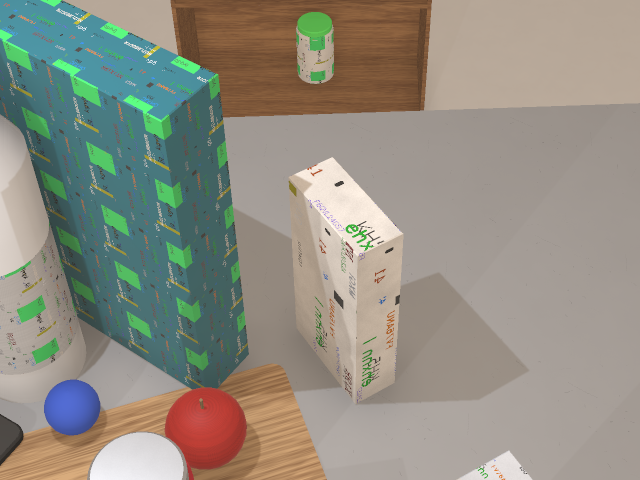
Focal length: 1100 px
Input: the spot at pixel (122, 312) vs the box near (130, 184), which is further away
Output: The spot at pixel (122, 312).
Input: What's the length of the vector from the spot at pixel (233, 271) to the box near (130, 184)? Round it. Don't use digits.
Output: Five inches.
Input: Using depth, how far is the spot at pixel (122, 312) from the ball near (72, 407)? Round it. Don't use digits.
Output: Three inches.
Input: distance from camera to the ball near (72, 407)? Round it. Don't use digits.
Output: Thirty-three inches.
